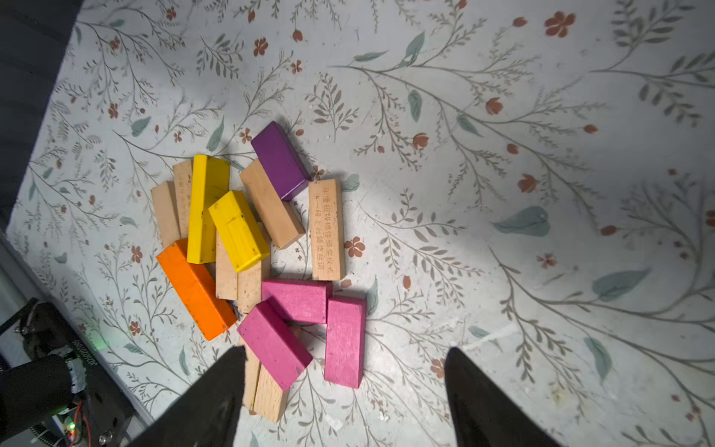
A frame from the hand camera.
**Question:** To put the plain tan block located at (279, 218) at the magenta block located at (284, 356), which way in the frame must it move? Answer with up or down.
**Answer:** down

**Question:** To move the purple block located at (284, 168) onto the spot where the plain tan block located at (279, 218) is, which way and how far in camera left/right, up/down and forward/back? Give it in millimeters. A rough figure will do. Count right and up and forward as positive.
**Answer:** [-5, -39, 2]

**Question:** The magenta block located at (284, 356) right or left of gripper?
**Answer:** left

**Question:** Does the gripper overshoot the magenta block located at (284, 356) with its fingertips when it advances 50 mm in its pointing direction?
**Answer:** Nope

